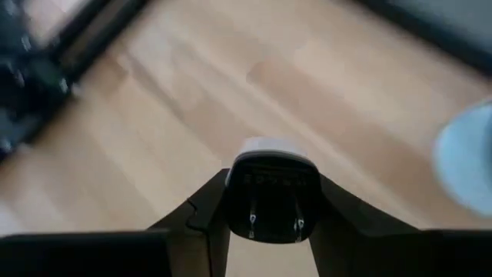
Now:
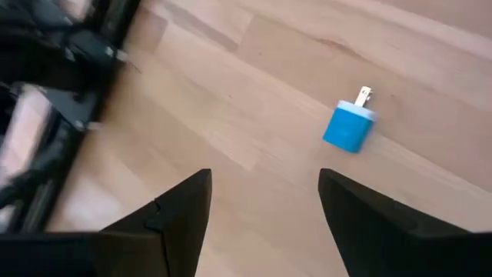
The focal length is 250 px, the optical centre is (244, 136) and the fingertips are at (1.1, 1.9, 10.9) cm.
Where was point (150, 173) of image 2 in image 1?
[73, 210]
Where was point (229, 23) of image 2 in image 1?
[183, 93]
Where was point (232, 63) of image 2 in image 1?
[177, 128]
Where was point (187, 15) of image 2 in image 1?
[148, 74]
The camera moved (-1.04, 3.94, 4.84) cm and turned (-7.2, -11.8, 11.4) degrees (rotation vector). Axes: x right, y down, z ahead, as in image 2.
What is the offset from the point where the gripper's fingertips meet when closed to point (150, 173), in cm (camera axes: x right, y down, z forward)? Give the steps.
Same point in image 1: (73, 210)
Lens distortion: small
With the camera's turn undone = (73, 210) rotated by (7.2, 11.8, -11.4) degrees = (156, 195)
Disparity in y = 195 - 173 = 22 px
Pixels from centre = 195 - 136 = 59 px
Depth = (focal length * move down - pixels from centre * move ahead) / disparity = (250 * 3.94 - 59 * 4.84) / 22 = (985 - 285.56) / 22 = 699.44 / 22 = 31.8 cm
Right of the camera = (x - centre x) * depth / focal length = (150 - 244) * 31.8 / 250 = -12.0 cm
Down from the camera = (y - centre y) * depth / focal length = (173 - 136) * 31.8 / 250 = 4.7 cm
From the fingertips = (right, down, depth) - fingertips = (-12.0, 4.7, 31.8) - (1.1, 1.9, 10.9) = (-13.1, 2.8, 20.9) cm
Between the fingers? no
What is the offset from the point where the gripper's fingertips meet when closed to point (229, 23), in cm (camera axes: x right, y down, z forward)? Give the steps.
Same point in image 1: (183, 93)
Lens distortion: small
With the camera's turn undone = (183, 93) rotated by (7.2, 11.8, -11.4) degrees = (224, 70)
Disparity in y = 70 - 23 = 47 px
Pixels from centre = 70 - 136 = -66 px
Depth = (focal length * move down - pixels from centre * move ahead) / disparity = (250 * 3.94 - (-66) * 4.84) / 47 = (985 - (-319.44)) / 47 = 1304.44 / 47 = 27.8 cm
Right of the camera = (x - centre x) * depth / focal length = (229 - 244) * 27.8 / 250 = -1.7 cm
Down from the camera = (y - centre y) * depth / focal length = (23 - 136) * 27.8 / 250 = -12.6 cm
From the fingertips = (right, down, depth) - fingertips = (-1.7, -12.6, 27.8) - (1.1, 1.9, 10.9) = (-2.8, -14.5, 16.9) cm
Between the fingers? no
